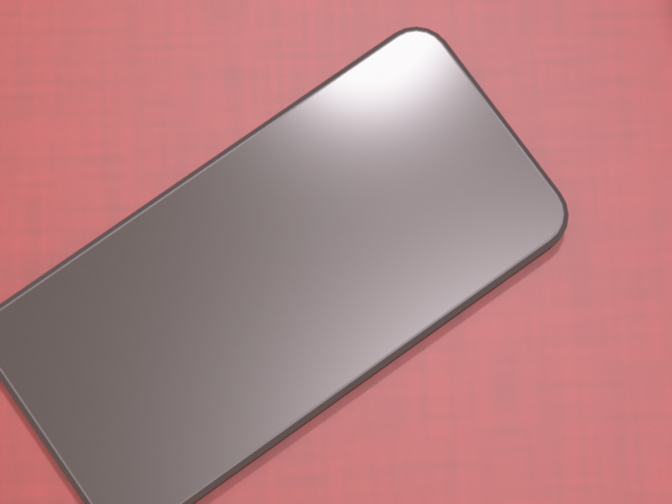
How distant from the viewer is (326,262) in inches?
15.66

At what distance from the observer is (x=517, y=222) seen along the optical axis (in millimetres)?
400

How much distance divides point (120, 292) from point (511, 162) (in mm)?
108

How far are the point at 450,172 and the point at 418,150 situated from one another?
0.034 feet

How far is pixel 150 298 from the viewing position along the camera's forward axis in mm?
396

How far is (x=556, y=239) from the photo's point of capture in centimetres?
40.1

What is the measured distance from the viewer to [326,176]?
15.82 inches

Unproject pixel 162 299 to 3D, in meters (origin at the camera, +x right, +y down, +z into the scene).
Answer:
(-0.045, 0.012, 0.396)

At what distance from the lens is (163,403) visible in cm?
39.1

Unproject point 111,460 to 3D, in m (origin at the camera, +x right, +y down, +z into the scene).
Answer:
(-0.057, 0.053, 0.388)

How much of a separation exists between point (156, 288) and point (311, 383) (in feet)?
0.155

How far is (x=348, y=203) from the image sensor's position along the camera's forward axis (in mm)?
401

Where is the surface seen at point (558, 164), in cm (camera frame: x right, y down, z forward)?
(6.0, -2.4, 41.1)

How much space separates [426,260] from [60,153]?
10.3cm

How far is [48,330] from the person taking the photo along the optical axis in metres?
0.394

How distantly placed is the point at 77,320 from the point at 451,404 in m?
0.100

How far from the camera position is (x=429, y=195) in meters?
0.401

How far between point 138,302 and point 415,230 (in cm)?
7.5
